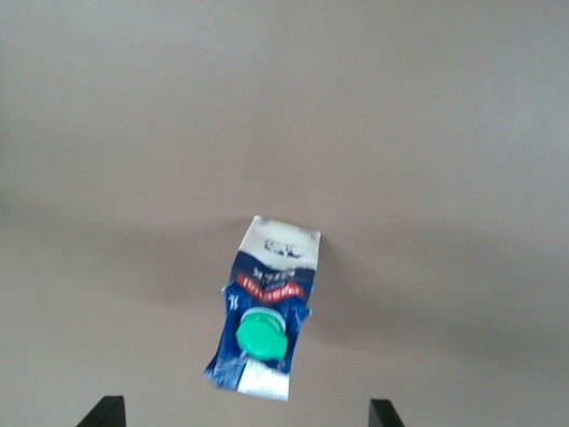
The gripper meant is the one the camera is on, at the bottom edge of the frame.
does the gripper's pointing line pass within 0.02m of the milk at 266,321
yes
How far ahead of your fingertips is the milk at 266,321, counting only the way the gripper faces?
0.104m
